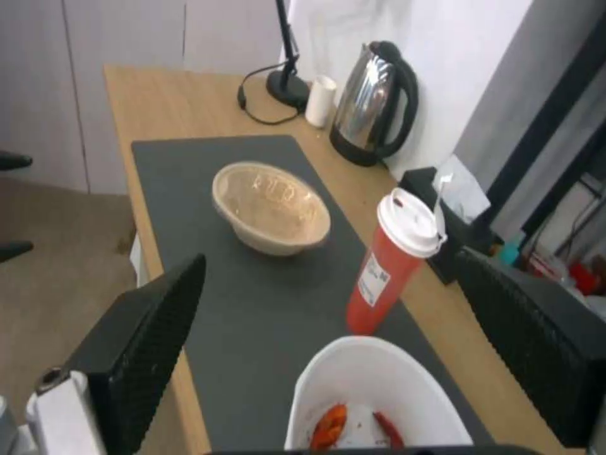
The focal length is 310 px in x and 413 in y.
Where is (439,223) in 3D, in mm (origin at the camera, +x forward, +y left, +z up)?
(415, -183, 5)

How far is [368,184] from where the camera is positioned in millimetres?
835

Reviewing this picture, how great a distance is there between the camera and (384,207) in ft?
1.411

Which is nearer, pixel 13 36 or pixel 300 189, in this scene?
pixel 300 189

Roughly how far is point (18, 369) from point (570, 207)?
2240 millimetres

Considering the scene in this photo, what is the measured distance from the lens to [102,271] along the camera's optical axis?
136.5 cm

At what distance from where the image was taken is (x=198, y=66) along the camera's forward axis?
52.00 inches

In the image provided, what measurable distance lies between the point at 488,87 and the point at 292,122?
0.499 metres

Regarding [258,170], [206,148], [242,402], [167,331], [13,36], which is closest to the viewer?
[167,331]

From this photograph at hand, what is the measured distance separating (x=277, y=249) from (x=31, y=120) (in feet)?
4.609

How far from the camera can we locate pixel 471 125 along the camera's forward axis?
726 mm

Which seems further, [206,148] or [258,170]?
[206,148]

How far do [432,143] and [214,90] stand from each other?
1.996 ft

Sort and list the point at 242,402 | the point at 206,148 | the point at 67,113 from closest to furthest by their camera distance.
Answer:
the point at 242,402
the point at 206,148
the point at 67,113

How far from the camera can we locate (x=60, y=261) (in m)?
1.330

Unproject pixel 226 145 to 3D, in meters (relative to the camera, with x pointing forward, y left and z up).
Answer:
(0.722, 0.184, 0.146)

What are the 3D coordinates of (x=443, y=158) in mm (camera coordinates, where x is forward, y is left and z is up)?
(776, -353, 133)

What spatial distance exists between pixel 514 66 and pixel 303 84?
590 millimetres

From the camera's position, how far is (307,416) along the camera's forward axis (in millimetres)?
397

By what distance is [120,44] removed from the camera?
120.9 centimetres

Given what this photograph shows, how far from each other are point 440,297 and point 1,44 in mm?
1593

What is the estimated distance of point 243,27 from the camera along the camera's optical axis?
4.161 feet

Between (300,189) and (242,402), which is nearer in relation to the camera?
(242,402)
